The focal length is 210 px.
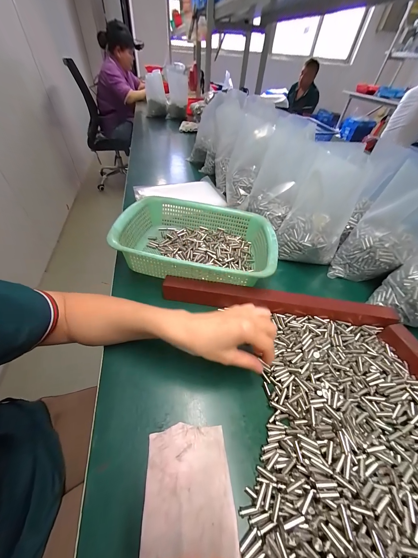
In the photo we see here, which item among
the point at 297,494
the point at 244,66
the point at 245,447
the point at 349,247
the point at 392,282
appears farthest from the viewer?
the point at 244,66

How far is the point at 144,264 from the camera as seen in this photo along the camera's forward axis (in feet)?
1.214

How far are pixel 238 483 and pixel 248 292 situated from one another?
0.795ft

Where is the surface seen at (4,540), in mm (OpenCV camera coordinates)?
(-255, 326, 263)

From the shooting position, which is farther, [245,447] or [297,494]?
[245,447]

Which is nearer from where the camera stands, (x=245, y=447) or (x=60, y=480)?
(x=245, y=447)

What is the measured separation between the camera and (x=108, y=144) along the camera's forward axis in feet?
6.274

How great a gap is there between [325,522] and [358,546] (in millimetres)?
27

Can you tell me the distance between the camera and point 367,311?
35.8cm

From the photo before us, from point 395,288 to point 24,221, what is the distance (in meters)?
1.876

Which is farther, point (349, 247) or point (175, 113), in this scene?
point (175, 113)

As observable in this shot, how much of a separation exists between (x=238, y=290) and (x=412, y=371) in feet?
0.919

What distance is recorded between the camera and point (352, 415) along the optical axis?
256mm

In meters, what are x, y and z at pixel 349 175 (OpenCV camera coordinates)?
(0.262, -0.193, 0.394)

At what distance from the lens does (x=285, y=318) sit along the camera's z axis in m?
0.366

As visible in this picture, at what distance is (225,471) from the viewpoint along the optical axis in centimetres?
22.6

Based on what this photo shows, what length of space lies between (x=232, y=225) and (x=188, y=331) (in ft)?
1.099

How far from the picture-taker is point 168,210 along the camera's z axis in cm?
50.5

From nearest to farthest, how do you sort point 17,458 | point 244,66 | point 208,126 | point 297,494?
point 297,494 → point 17,458 → point 208,126 → point 244,66

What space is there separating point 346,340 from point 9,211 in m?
1.810

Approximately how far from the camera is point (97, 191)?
7.027ft

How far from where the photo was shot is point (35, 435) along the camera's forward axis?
0.336m

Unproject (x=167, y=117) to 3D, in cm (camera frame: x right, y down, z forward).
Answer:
(-26.7, -103.7, 135.8)
